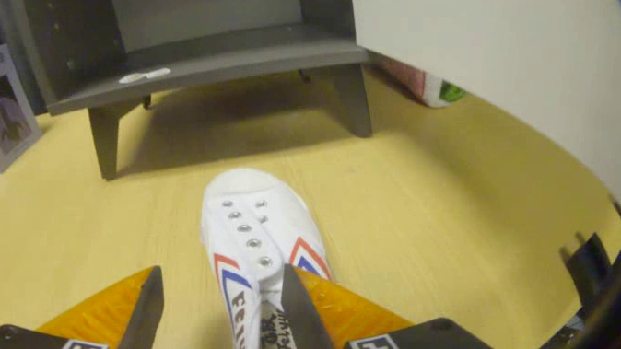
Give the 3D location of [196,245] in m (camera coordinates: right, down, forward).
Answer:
(-0.091, 0.070, 0.233)

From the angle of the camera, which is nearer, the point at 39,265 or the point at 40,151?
the point at 39,265

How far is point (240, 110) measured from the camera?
455 mm

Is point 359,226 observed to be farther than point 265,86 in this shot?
No

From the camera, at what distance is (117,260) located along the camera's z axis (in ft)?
0.695

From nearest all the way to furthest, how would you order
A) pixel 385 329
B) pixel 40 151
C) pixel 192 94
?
pixel 385 329, pixel 40 151, pixel 192 94

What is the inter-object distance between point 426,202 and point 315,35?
275 millimetres

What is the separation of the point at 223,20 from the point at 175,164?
0.327 metres

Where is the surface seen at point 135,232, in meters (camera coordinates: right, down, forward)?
(-0.157, 0.065, 0.241)

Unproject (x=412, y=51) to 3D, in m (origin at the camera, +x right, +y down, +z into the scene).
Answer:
(0.089, -0.109, 0.218)

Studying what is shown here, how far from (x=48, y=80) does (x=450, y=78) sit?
357 mm

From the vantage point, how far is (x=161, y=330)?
0.165 metres

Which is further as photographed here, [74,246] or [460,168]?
[460,168]

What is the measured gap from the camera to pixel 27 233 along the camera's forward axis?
0.721 feet

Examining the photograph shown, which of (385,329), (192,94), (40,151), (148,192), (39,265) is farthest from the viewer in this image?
(192,94)

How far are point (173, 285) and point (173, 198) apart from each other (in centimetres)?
11.6

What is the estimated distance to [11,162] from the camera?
1.112ft

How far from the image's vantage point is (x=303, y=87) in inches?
20.54

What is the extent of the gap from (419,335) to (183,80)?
278mm

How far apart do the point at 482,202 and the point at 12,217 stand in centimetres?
53.8

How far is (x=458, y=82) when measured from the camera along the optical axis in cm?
18.4

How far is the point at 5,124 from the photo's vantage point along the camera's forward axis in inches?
12.48

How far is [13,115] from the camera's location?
33.8 centimetres
